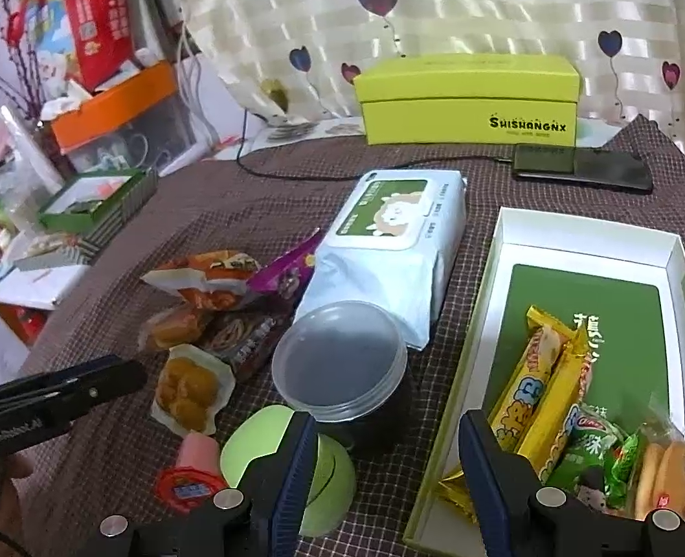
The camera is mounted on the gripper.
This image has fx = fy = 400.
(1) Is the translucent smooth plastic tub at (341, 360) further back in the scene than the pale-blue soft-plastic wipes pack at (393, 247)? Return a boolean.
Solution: false
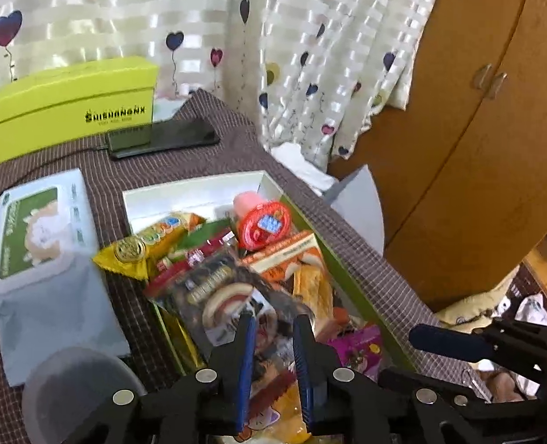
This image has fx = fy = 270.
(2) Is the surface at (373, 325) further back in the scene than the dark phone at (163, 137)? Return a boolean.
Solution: false
